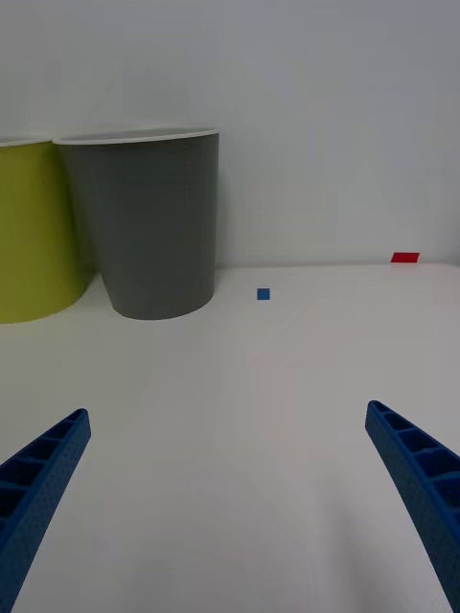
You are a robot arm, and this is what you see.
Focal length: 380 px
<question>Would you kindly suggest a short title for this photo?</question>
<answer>Two containers before a blue gripper</answer>
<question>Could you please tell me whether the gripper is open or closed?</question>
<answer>Open</answer>
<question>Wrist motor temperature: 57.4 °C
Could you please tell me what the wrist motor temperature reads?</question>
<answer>The wrist motor temperature reads 57.4 °C.</answer>
<question>Quick sanity check: the gray bin seen at <158, 229> more than 20 centimetres out from the camera? Format: JSON</question>
<answer>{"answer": true}</answer>
<question>Which of the point at <139, 583> and the light green bin seen at <33, 229> is the camera farther from? Format: JSON</question>
<answer>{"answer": "light green bin seen at <33, 229>"}</answer>
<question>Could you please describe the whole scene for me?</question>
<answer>A plain white surface meets a pale wall, with a yellow-green container and a dark gray one standing side by side at the left. A small blue square and a small red piece lie toward the back. Two blue gripper fingers reach in from the lower left and right edges.</answer>
<question>How far away from the viewer does the point at <315, 598> sit? [cm] Format: JSON</question>
<answer>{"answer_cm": 22.0}</answer>
